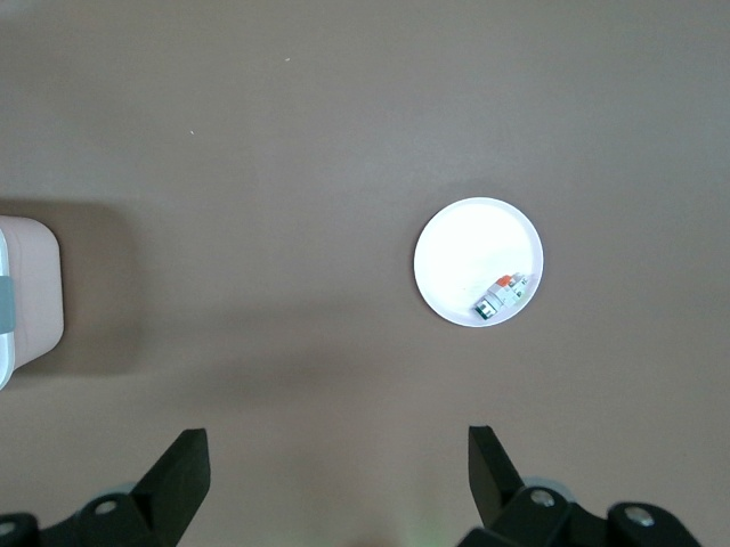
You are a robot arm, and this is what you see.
The estimated width of the pink plate is 18.7 centimetres.
The z-distance from the camera to the pink plate is 63.6 centimetres.
distance from the box near (26,300) to the pink plate near (477,263) is roughly 58.7 centimetres
